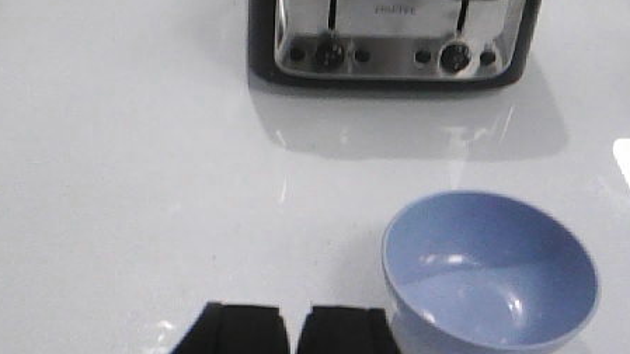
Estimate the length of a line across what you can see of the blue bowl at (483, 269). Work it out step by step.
Actual span ≈ 13.2 cm
Edges: (383, 266), (596, 278)
Span in pixels = √((596 − 383)² + (278 − 266)²) = 213 px
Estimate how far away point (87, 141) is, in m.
0.605
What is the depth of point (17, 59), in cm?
69.5
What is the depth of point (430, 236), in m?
0.490
